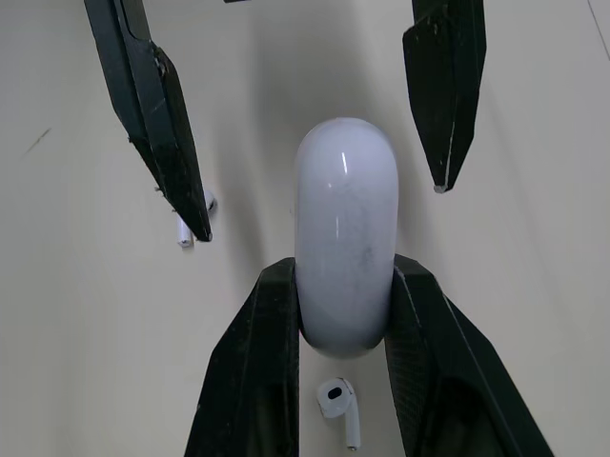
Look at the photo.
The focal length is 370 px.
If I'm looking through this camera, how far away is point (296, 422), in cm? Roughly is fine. 6 centimeters
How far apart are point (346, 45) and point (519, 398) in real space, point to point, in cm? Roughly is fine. 21 centimeters
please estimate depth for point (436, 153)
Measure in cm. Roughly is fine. 11 centimeters
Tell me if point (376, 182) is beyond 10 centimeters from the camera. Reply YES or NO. NO
